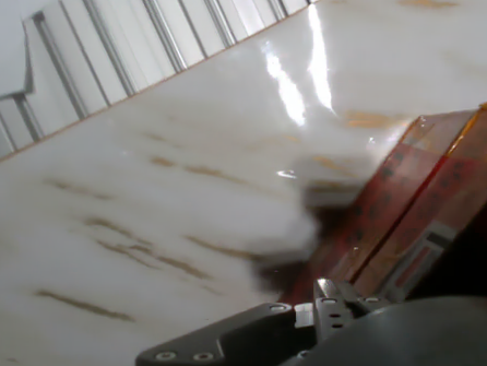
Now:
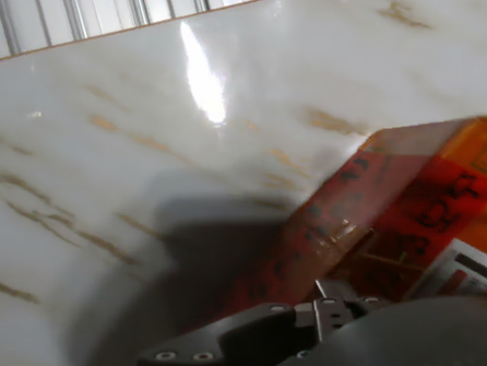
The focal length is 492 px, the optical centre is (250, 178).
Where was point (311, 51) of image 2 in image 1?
[337, 57]
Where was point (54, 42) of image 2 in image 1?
[111, 102]
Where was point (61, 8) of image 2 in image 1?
[112, 70]
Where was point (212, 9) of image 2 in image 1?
[239, 41]
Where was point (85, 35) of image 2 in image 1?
[137, 90]
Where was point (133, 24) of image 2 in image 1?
[173, 72]
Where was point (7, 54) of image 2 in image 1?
[77, 119]
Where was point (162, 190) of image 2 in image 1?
[222, 211]
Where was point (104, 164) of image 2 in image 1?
[169, 197]
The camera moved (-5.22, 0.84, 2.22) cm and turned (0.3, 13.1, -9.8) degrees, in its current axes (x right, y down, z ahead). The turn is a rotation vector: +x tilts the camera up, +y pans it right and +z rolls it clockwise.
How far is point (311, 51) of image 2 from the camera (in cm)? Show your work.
Match in image 1: (337, 57)
Lens distortion: small
Without the rotation = (337, 57) rotated by (-0.3, -13.1, 9.8) degrees = (243, 69)
Disparity in x = 243 − 311 = -68 px
Pixels from centre = 243 − 250 = -7 px
Depth = (focal length × move right − pixels from centre × move ahead) / disparity = (492 × (-5.22) − (-7) × 2.22) / (-68) = (-2568.24 − (-15.54)) / (-68) = -2552.7 / (-68) = 37.5 cm
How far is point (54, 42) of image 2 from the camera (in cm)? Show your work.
Match in image 1: (111, 102)
Lens distortion: small
Without the rotation = (111, 102) rotated by (-0.3, -13.1, 9.8) degrees = (-4, 63)
Disparity in x = -4 − 54 = -58 px
Pixels from centre = -4 − 250 = -254 px
Depth = (focal length × move right − pixels from centre × move ahead) / disparity = (492 × (-5.22) − (-254) × 2.22) / (-58) = (-2568.24 − (-563.88)) / (-58) = -2004.36 / (-58) = 34.6 cm
